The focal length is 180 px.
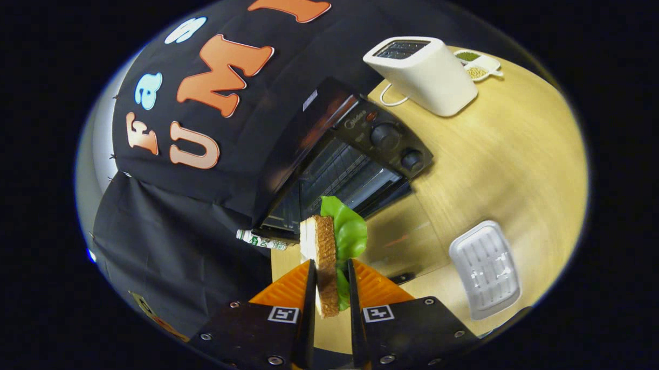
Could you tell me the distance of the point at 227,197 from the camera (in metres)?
0.934

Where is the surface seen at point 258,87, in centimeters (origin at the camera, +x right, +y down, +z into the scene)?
(-24.0, -38.1, 47.6)

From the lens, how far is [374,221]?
32.5cm

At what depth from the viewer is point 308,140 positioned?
21.1 centimetres

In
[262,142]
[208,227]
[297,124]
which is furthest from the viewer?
[208,227]

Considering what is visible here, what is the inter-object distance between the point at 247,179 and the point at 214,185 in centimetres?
21.6

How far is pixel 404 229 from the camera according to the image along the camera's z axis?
0.268 metres

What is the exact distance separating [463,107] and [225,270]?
1191mm

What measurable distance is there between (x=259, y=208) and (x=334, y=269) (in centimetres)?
22.2

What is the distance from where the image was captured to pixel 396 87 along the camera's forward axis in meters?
0.350

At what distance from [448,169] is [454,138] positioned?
0.072 metres

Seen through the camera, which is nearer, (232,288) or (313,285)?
(313,285)

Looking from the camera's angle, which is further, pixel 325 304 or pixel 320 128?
pixel 320 128

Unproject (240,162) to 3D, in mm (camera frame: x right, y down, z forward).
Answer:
(-413, -120, 742)

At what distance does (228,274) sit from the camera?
72.6cm

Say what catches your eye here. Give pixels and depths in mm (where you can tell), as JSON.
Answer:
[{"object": "small white dish", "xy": [478, 64]}, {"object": "sandwich", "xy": [324, 258], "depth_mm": 124}, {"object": "black toaster oven", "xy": [351, 151]}, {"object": "white ridged tray", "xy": [486, 269]}, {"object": "pale wooden counter", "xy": [507, 151]}, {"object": "white pop-up toaster", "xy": [424, 72], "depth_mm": 171}]

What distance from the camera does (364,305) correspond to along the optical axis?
70mm

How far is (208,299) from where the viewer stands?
56.5 cm
